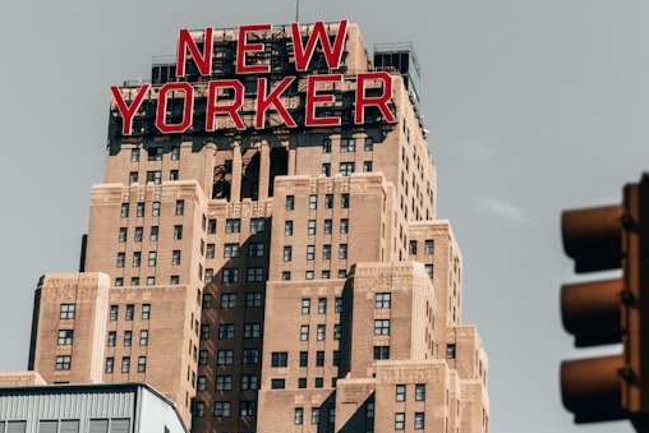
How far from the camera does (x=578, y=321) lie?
14208 mm

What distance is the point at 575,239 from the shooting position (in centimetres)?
1463

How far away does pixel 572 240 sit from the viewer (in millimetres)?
14645

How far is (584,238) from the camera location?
14591 mm

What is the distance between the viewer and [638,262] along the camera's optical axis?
46.9 feet

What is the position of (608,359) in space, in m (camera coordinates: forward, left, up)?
(14.02, -1.92, -0.97)

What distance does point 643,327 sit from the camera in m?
14.0

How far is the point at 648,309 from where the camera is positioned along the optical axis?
1406 centimetres

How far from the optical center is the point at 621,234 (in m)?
14.5

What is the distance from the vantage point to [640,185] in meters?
14.6
